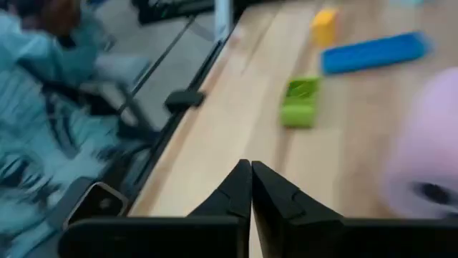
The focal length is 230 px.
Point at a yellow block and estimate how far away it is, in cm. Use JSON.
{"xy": [325, 21], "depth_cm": 28.1}
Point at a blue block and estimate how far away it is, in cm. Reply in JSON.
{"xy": [381, 52], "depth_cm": 24.4}
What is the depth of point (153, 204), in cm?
22.8
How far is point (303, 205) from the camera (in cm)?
6.5
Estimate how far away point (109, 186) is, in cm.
21.3
